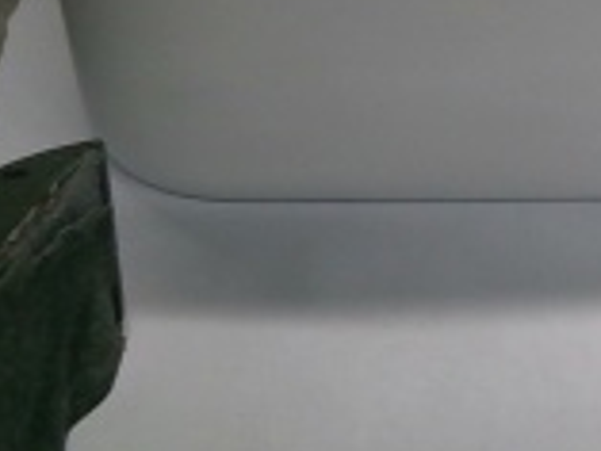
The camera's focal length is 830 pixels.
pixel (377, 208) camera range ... 189 millimetres
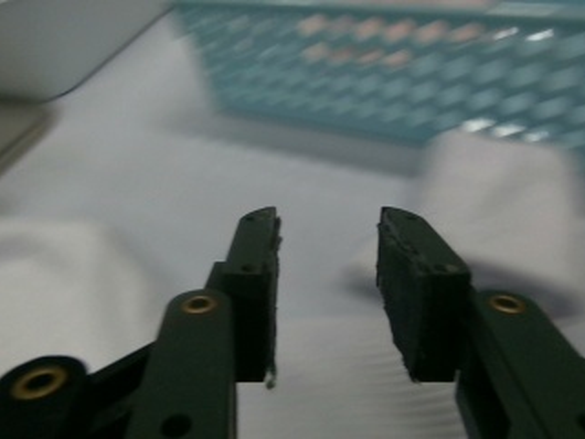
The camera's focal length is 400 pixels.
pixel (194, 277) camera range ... 189 millimetres
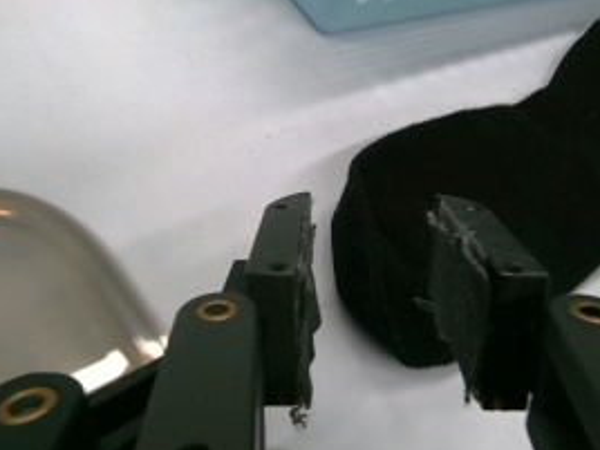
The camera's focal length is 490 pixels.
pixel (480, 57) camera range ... 233 millimetres
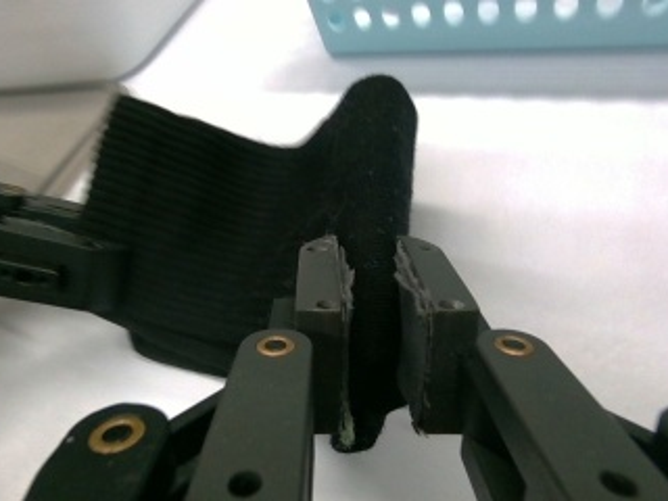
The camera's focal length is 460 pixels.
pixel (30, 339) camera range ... 188 millimetres
